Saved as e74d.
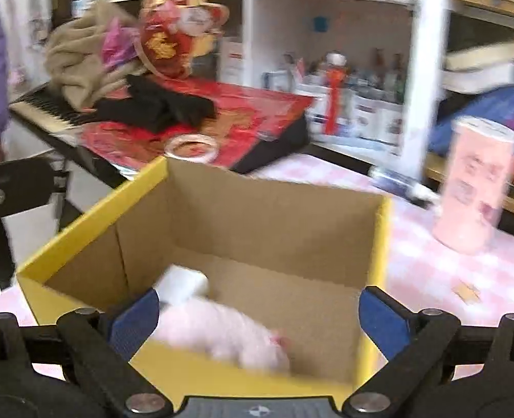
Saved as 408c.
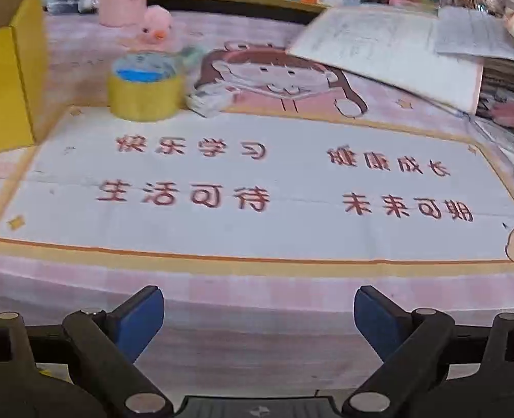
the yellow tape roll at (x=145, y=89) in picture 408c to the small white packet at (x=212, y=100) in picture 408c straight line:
7.1 cm
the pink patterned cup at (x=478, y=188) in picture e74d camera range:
40.6 cm
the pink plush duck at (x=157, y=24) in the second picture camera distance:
37.8 cm
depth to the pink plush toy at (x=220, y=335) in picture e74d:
26.1 cm
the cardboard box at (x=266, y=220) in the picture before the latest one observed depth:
38.9 cm
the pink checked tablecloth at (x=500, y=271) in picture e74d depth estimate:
41.6 cm
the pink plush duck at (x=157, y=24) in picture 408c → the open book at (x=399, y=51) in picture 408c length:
34.5 cm
